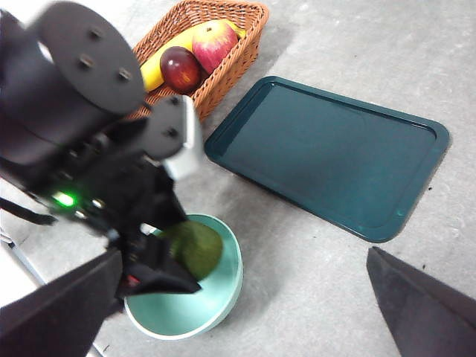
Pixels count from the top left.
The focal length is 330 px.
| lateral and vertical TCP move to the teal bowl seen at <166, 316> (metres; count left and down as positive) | 0.074, 0.167 |
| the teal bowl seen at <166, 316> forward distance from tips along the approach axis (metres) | 0.146 |
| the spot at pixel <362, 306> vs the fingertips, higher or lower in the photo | lower |
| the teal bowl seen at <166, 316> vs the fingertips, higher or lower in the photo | lower |
